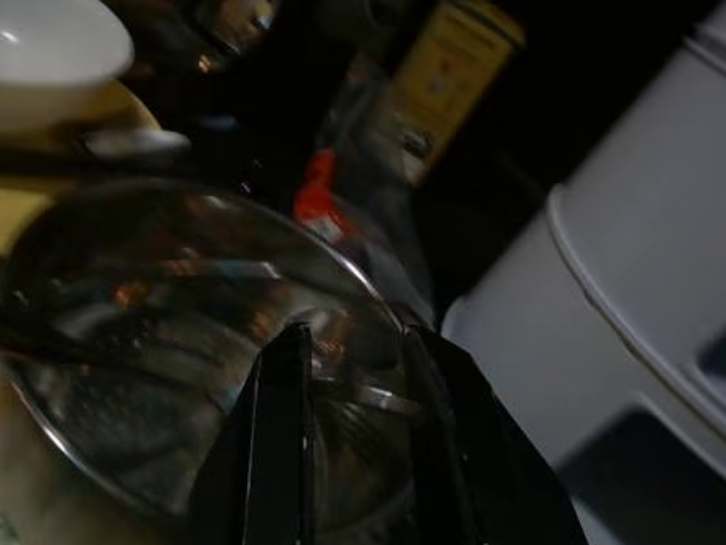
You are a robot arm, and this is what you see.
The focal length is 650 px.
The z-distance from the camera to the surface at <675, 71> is 311 millimeters.
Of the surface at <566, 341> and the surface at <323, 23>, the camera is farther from the surface at <323, 23>.
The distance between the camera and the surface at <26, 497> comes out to 183 millimeters.
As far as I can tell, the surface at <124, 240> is 200 millimeters from the camera.
